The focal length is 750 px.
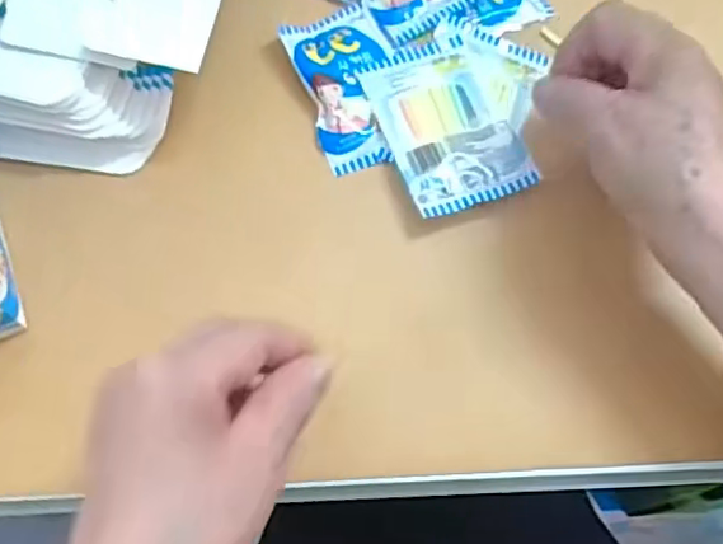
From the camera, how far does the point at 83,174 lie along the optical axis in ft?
1.314

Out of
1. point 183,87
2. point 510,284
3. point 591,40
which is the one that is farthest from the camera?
point 183,87

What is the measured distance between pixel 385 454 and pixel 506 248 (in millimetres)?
121

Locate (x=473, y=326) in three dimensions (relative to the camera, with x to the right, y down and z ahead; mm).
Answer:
(56, 27, 379)

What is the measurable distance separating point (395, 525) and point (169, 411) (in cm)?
26.1

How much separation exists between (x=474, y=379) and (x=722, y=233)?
5.24 inches

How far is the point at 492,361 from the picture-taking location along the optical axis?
373 mm

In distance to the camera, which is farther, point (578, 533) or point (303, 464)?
point (578, 533)

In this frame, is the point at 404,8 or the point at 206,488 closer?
the point at 206,488

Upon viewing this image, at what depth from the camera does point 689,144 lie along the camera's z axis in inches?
11.89

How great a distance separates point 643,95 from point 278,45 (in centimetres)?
20.2

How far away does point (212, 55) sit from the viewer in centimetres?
43.2

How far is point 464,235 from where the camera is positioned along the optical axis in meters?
0.390

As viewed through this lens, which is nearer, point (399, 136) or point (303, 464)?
point (303, 464)

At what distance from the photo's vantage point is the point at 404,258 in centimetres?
38.8

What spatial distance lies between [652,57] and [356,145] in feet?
0.504

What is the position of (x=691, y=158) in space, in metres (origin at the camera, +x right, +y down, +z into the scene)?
(0.130, -0.045, 0.300)

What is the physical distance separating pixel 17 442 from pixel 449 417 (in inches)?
8.17

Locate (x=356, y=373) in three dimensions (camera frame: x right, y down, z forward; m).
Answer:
(-0.003, 0.050, 0.373)

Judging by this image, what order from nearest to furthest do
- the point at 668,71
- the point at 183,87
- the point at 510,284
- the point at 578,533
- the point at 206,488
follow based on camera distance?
1. the point at 206,488
2. the point at 668,71
3. the point at 510,284
4. the point at 183,87
5. the point at 578,533

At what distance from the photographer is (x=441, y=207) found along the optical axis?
38.6 centimetres

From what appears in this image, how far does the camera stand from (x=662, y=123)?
1.016 feet

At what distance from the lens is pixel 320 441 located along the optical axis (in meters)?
0.358
